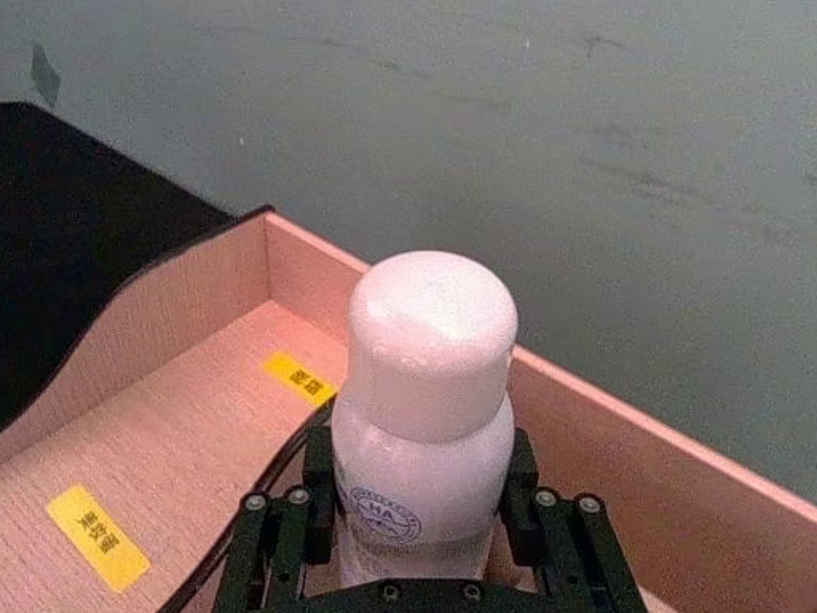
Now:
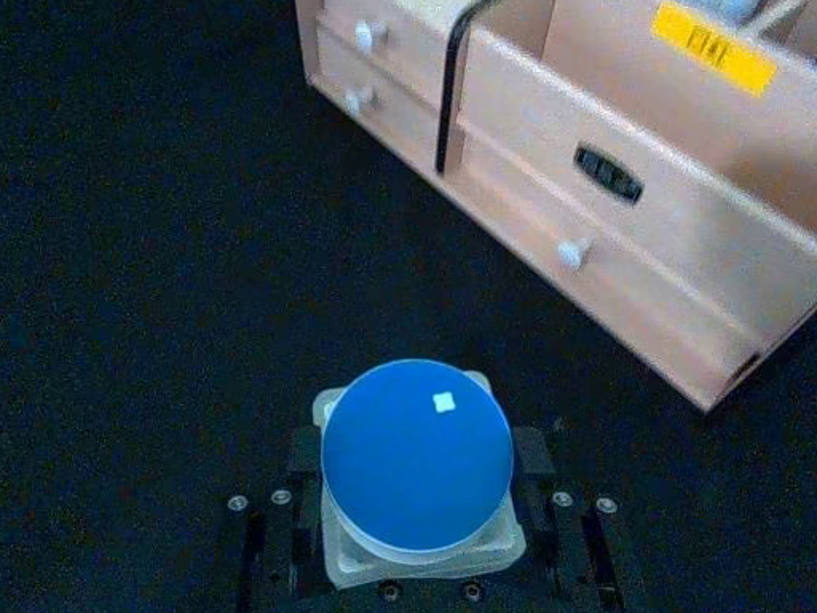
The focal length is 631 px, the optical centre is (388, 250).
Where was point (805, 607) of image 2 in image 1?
out of view
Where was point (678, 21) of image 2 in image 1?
out of view
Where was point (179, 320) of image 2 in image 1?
out of view
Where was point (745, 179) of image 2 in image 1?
out of view
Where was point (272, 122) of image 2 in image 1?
out of view
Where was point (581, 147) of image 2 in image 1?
out of view
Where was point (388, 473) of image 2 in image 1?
out of view
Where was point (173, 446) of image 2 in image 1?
out of view
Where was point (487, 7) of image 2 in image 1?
out of view
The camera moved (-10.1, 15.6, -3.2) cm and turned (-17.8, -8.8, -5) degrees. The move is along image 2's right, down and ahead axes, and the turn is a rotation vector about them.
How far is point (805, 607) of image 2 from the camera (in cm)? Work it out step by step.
Same point in image 1: out of view, so can't triangulate
Depth ≈ 21.1 cm
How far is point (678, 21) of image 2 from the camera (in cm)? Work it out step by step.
Same point in image 1: out of view, so can't triangulate
Depth ≈ 24.3 cm
